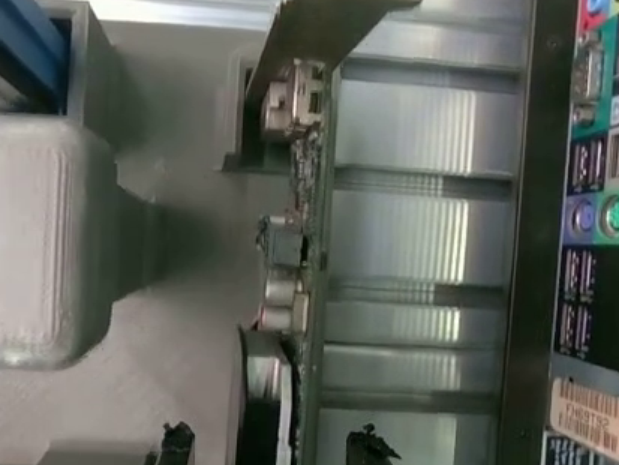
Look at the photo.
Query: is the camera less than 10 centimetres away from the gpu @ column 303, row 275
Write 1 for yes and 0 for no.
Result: 0
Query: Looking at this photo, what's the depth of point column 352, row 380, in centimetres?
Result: 21.7 centimetres
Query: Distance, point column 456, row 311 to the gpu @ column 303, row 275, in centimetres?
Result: 10.5 centimetres
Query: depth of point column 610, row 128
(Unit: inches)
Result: 7.5 inches
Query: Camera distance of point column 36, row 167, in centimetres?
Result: 6.2 centimetres
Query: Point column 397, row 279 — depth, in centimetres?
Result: 22.1 centimetres
